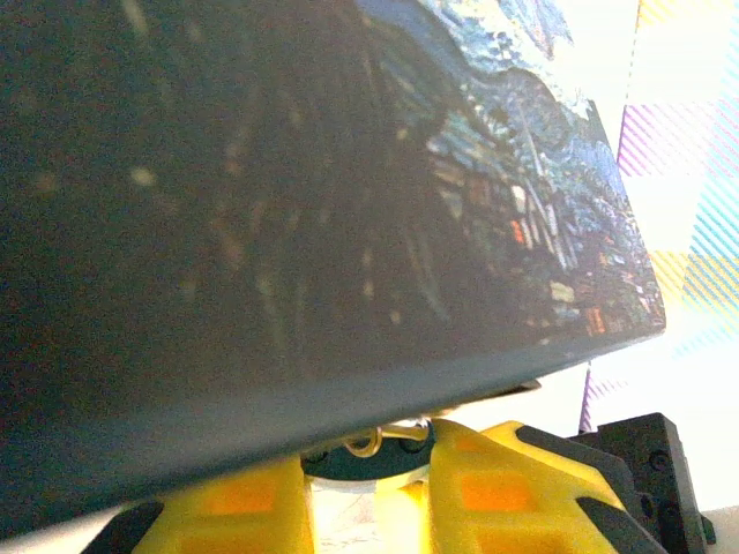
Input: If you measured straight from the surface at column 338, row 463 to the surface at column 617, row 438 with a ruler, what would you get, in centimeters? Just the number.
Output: 11.1
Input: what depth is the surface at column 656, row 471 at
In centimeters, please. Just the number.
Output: 14.0
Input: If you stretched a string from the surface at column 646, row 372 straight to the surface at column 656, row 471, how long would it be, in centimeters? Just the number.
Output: 52.3
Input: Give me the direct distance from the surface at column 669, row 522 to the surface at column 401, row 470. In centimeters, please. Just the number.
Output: 9.9
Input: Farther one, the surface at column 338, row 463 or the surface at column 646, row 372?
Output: surface at column 646, row 372
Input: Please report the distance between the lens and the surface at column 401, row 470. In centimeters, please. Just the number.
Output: 9.1
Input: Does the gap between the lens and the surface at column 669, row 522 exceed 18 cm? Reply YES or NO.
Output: NO
